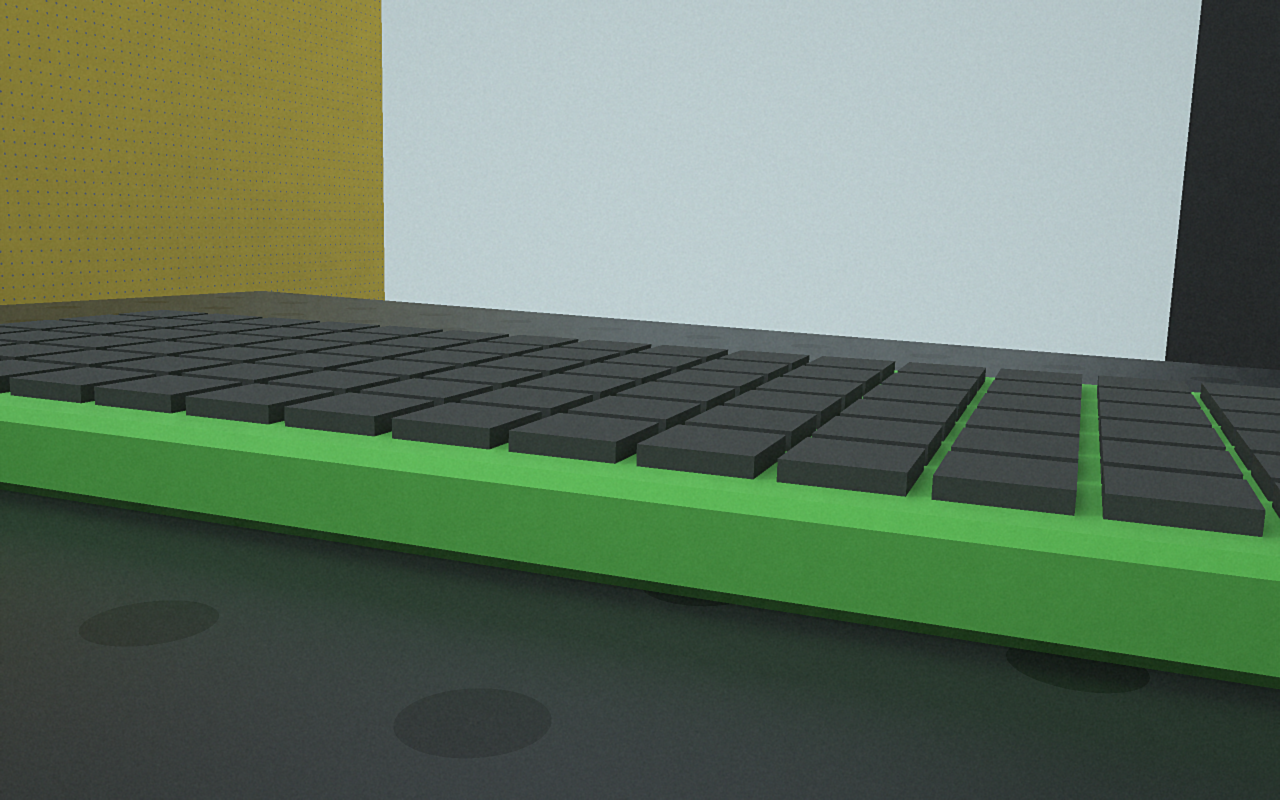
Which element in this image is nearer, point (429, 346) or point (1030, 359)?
point (429, 346)

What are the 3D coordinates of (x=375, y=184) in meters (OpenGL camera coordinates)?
(-1.146, 0.934, -4.823)

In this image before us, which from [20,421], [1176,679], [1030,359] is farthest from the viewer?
[1030,359]

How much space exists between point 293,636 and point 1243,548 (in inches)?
4.00

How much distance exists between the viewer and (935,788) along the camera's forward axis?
3.65 inches

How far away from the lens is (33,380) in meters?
0.19

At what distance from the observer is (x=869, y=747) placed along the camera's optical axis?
3.93 inches

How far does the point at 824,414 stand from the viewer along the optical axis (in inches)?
7.01

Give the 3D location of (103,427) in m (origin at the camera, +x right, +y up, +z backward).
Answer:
(-0.082, -0.004, -0.169)

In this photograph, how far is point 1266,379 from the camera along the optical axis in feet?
1.18

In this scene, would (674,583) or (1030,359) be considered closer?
(674,583)

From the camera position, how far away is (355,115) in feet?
15.25

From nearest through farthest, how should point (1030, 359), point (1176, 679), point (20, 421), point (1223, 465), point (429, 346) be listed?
point (1176, 679) → point (1223, 465) → point (20, 421) → point (429, 346) → point (1030, 359)

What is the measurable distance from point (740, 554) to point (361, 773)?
0.06 metres

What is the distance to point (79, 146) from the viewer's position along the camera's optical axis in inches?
132.43

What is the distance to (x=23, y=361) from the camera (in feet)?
0.68

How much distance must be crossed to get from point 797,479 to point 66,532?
4.08 inches

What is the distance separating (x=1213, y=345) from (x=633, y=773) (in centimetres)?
66.8

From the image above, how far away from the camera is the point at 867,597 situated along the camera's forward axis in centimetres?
12.8

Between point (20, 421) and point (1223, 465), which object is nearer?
point (1223, 465)

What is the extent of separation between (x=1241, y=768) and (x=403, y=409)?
0.12 metres

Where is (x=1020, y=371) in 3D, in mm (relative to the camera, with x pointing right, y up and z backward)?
(79, 6, -230)

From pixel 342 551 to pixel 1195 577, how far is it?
10.5 cm
